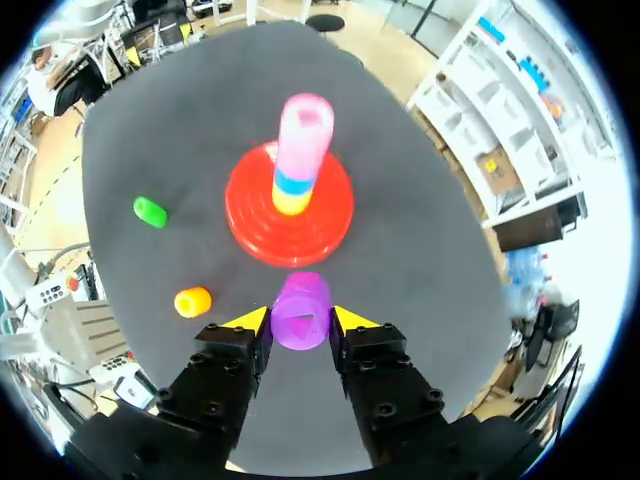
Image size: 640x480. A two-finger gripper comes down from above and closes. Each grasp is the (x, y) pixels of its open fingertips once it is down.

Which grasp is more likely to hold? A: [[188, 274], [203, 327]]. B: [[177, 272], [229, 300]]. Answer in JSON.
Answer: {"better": "A", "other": "slips"}

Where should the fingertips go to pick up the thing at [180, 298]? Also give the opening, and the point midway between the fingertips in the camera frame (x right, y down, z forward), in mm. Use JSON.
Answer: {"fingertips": [[189, 280], [203, 321]], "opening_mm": 53, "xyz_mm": [-136, 82, 223]}

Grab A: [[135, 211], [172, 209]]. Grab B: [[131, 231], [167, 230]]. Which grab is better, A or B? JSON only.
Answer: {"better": "A", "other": "slips"}

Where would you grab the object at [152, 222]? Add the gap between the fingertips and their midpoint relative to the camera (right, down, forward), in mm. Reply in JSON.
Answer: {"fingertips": [[146, 229], [160, 198]], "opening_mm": 47, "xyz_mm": [-212, -27, 232]}

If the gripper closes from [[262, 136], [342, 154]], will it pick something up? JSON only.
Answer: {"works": true}

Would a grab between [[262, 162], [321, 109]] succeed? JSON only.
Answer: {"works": true}

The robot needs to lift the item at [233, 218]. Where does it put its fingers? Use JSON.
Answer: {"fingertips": [[263, 143], [340, 155]]}

